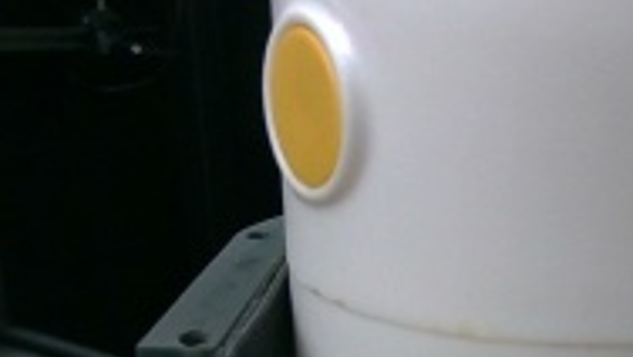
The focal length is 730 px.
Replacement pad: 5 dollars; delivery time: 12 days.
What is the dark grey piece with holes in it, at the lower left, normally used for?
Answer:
It looks like a gripper finger or bracket, which is normally used for holding things.
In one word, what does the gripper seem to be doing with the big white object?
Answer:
Grasping
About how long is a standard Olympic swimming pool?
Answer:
A standard Olympic swimming pool is 50 metres long.
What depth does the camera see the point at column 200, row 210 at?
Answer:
Approx. 139.4 cm.
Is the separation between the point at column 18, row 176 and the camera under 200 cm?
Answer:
Yes.
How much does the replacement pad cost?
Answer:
The replacement pad costs 5 dollars.
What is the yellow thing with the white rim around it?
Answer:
An oval, button-like disc
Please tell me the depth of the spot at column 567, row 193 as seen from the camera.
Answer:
Approx. 5.4 cm.
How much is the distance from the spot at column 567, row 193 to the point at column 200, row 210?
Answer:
Approx. 136.0 cm.
